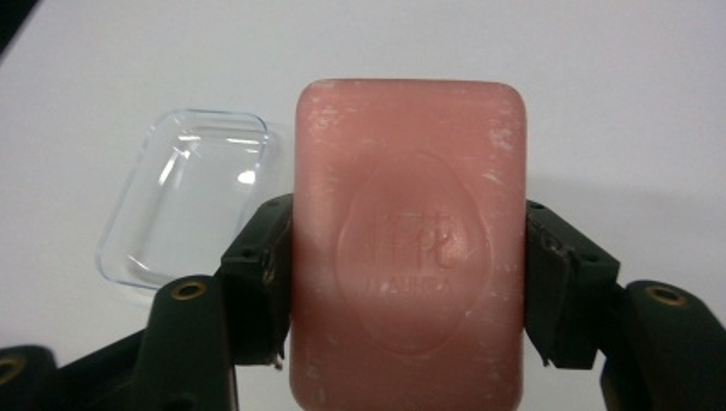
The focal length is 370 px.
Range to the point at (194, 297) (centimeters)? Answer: Roughly 6.1 cm
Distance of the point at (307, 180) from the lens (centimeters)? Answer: Roughly 7.4 cm
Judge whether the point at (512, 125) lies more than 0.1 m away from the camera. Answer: No
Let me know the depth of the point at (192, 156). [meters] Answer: Roughly 0.297 m
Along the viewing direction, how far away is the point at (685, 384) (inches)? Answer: Roughly 1.8 in
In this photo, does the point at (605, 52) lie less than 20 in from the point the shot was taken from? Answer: Yes
